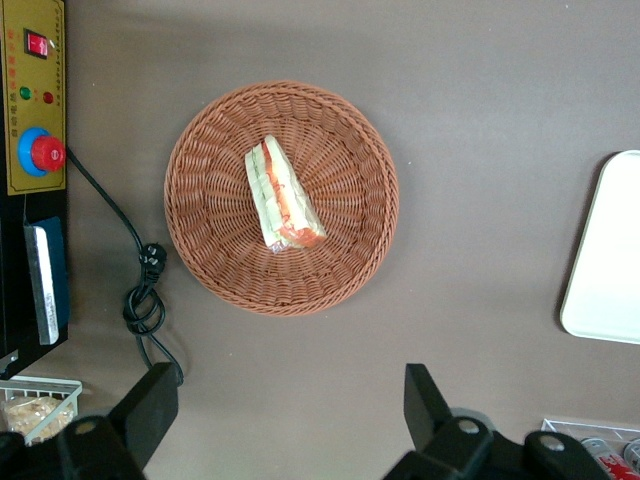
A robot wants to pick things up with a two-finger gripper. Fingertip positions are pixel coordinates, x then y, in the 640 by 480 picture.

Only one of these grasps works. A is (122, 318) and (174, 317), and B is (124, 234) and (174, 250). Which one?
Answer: A

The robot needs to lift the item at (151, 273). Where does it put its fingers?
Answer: [[121, 280], [170, 290]]

